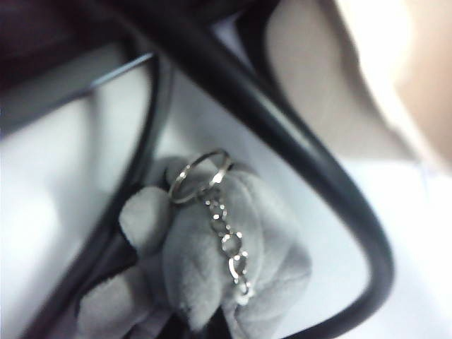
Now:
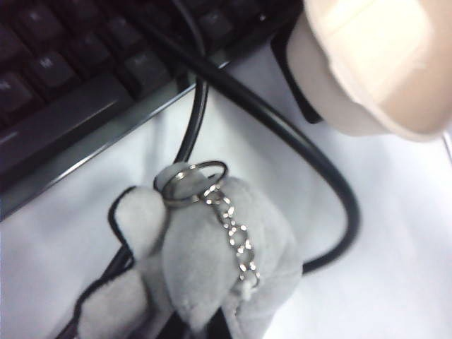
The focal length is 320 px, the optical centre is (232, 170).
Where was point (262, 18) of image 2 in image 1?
out of view
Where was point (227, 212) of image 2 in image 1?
moved
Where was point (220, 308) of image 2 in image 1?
moved
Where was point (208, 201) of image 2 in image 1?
moved
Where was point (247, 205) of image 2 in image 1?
moved
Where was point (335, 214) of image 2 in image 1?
[316, 252]
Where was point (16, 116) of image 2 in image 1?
out of view
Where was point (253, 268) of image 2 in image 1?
moved
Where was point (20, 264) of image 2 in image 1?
out of view
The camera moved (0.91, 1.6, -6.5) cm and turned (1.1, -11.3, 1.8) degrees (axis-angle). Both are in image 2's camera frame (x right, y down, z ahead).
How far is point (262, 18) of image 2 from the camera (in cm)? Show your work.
Match in image 1: out of view, so can't triangulate
Estimated depth ≈ 19.9 cm
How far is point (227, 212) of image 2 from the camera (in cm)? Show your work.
Match in image 1: it moved, so can't triangulate
Estimated depth ≈ 9.9 cm
